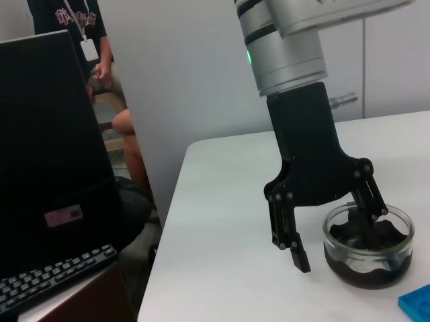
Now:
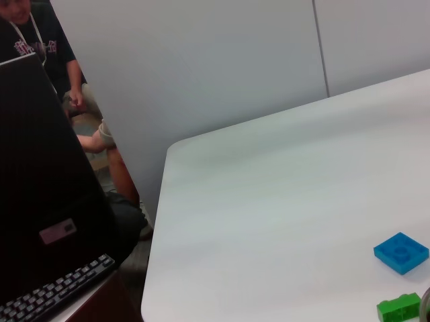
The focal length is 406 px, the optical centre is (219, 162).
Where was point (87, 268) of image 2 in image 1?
[88, 255]
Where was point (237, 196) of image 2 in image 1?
[254, 211]
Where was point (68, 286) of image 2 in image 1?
[65, 270]
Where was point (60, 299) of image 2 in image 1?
[55, 283]
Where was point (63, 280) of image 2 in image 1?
[62, 264]
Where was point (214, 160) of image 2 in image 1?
[234, 167]
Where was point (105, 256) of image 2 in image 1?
[108, 246]
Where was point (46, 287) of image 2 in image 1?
[43, 268]
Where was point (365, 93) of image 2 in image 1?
[404, 120]
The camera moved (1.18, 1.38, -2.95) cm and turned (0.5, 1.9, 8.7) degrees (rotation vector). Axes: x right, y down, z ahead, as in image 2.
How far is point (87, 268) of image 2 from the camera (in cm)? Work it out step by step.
Same point in image 1: (88, 255)
Lens distortion: small
With the camera's turn undone = (88, 255) rotated by (-0.5, -1.9, -8.7) degrees = (89, 280)
Disparity in y = 280 - 268 = 12 px
Pixels from centre = 280 - 162 = 118 px
Depth = (focal length * move down - pixels from centre * move ahead) / disparity = (406 * 1.38 - 118 * (-2.95)) / 12 = (560.28 - (-348.1)) / 12 = 908.38 / 12 = 75.7 cm
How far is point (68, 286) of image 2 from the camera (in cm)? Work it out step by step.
Same point in image 1: (65, 270)
Lens distortion: small
With the camera's turn undone = (65, 270) rotated by (-0.5, -1.9, -8.7) degrees = (68, 299)
Disparity in y = 299 - 286 = 13 px
Pixels from centre = 299 - 162 = 137 px
Depth = (focal length * move down - pixels from centre * move ahead) / disparity = (406 * 1.38 - 137 * (-2.95)) / 13 = (560.28 - (-404.15)) / 13 = 964.43 / 13 = 74.2 cm
